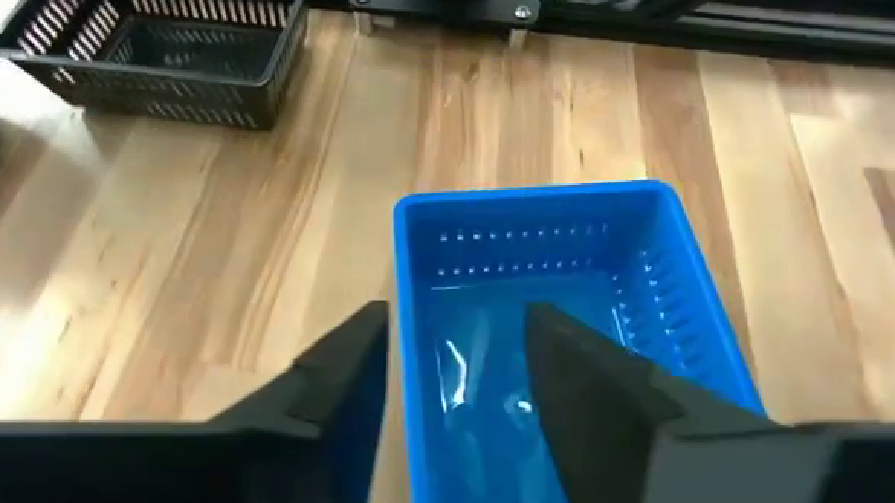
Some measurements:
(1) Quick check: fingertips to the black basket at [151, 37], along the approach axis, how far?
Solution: In the pointing direction, the distance still to close between the jaws and the black basket at [151, 37] is 25.8 centimeters.
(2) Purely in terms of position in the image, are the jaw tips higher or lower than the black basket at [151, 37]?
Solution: In the image, the jaw tips appear lower than the black basket at [151, 37].
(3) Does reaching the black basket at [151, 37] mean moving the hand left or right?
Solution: For alignment with the black basket at [151, 37], the direction of travel is left.
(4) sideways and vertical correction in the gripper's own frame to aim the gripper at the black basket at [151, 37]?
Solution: The alignment correction needed for the black basket at [151, 37] in the end effector's frame is 19.0 centimeters left and 7.0 centimeters up.
